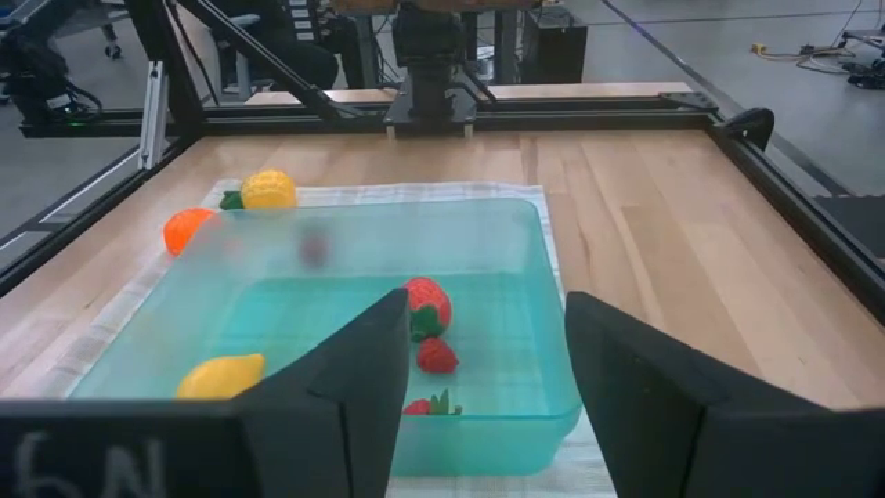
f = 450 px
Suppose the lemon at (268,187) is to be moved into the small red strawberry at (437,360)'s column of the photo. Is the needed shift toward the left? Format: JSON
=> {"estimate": "no"}
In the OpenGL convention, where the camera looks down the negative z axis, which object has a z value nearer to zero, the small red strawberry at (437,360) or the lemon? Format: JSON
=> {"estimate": "the small red strawberry"}
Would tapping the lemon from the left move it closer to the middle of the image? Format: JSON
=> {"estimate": "yes"}
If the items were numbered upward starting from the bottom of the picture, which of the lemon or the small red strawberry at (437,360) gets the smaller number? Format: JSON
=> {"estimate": "the small red strawberry"}
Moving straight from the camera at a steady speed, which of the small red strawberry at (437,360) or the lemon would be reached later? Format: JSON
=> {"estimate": "the lemon"}
